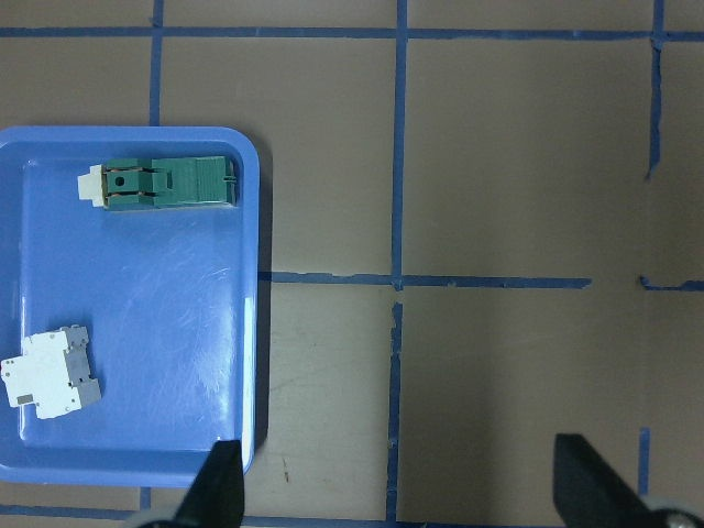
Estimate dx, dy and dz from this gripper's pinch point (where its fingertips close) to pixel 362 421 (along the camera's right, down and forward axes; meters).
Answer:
(-0.005, 0.093, 0.331)

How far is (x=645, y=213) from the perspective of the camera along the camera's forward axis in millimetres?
485

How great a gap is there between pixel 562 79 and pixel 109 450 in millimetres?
565

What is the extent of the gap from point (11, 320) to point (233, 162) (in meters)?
0.266

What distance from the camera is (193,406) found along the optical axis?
1.624 ft

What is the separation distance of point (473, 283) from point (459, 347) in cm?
6.3

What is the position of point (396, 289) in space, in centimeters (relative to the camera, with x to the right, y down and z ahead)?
(4.0, 2.3, 49.1)

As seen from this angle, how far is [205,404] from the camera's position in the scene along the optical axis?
49.5 cm

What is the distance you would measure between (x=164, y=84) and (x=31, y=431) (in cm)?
36.6

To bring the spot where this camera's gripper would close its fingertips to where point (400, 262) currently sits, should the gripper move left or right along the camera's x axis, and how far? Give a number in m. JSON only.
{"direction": "right", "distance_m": 0.032}

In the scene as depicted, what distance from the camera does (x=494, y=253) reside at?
48.9 cm

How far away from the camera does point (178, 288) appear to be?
0.495 metres

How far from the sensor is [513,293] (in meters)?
0.488

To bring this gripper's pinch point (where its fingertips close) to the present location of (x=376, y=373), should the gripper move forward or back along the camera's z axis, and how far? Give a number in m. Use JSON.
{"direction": "forward", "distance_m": 0.331}

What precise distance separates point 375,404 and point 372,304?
0.316ft

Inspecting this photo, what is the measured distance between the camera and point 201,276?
0.494 metres

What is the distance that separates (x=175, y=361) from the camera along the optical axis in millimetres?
495

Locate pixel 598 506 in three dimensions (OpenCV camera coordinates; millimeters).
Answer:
(57, 56, 118)

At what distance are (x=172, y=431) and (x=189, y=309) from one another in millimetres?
120

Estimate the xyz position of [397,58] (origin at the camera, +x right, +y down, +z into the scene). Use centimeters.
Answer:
(4.1, -20.0, 49.1)

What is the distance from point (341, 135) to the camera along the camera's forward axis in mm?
492

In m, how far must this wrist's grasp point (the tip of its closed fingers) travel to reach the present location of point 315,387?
0.342
